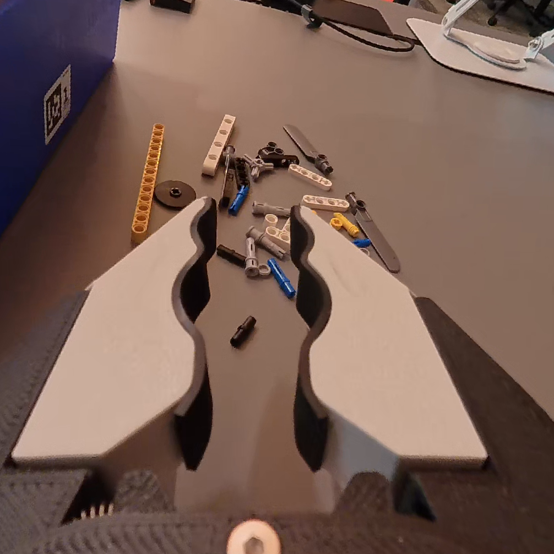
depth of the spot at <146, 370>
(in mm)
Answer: Approximately 77 mm.
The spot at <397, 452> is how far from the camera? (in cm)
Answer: The spot at <397, 452> sits about 6.7 cm away.
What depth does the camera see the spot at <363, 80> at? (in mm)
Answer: 439 mm or so.
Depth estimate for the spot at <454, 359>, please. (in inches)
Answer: 3.2 in.
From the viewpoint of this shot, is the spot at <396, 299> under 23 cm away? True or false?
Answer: True
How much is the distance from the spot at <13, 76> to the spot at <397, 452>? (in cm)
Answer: Around 18.6 cm, point to point.
